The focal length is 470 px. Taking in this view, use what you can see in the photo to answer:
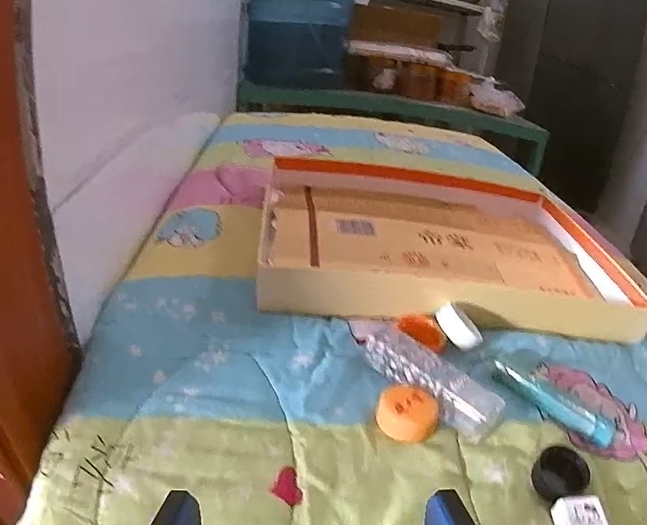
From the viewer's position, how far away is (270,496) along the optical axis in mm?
174

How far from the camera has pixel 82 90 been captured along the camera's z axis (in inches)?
9.52

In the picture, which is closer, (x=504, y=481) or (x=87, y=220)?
(x=504, y=481)

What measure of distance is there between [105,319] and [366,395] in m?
0.165

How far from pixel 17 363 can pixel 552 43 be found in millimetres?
2316

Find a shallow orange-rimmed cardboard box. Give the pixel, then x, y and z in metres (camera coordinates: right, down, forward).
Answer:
(442, 301), at (0.074, 0.022, 0.287)

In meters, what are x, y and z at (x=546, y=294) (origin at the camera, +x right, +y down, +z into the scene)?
(0.148, 0.015, 0.289)

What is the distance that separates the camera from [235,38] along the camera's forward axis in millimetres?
920

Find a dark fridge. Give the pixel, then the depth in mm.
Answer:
(581, 57), 1857 mm

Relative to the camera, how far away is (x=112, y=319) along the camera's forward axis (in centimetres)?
26.6

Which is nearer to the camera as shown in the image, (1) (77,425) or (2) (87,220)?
(1) (77,425)

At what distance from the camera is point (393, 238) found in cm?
38.4

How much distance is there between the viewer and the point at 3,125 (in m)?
0.168

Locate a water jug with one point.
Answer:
(297, 11)

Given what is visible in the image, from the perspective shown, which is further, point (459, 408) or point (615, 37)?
point (615, 37)

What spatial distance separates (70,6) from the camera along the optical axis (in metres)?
0.204

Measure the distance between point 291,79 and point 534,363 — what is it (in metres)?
1.019

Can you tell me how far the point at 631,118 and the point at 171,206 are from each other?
253.8 cm

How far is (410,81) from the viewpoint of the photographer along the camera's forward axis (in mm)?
1185

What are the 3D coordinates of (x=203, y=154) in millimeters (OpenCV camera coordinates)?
(-155, -149, 601)
